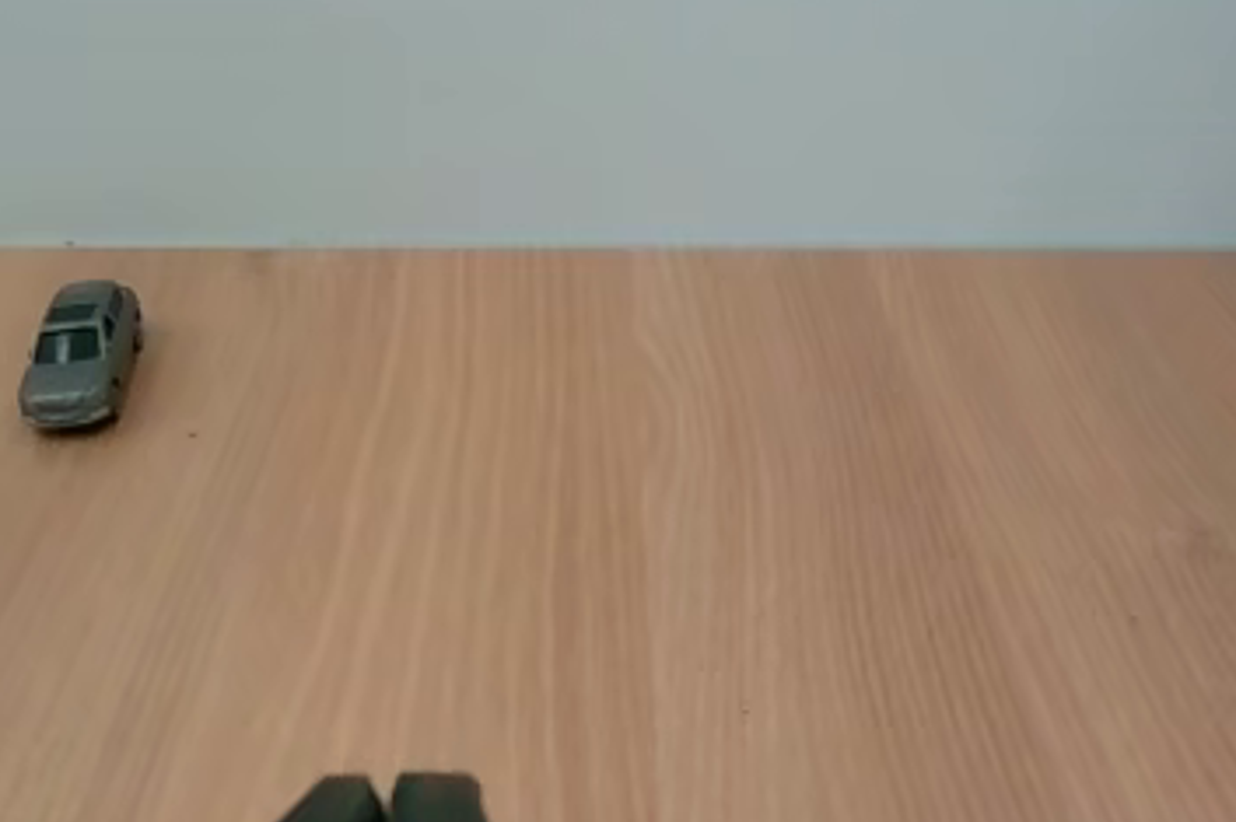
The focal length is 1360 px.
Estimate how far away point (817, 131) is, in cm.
46.3
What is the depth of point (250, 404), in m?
0.407
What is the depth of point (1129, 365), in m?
0.421
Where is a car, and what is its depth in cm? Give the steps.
Pixel: (89, 344)
Edges: (35, 341), (131, 373)
Size in pixels = sqrt((131 - 35)^2 + (373 - 341)^2) = 101 px
Real size ≈ 2.9 cm
Depth = focal length * real size / size in pixels = 1360 * 2.9 / 101 = 39.0 cm
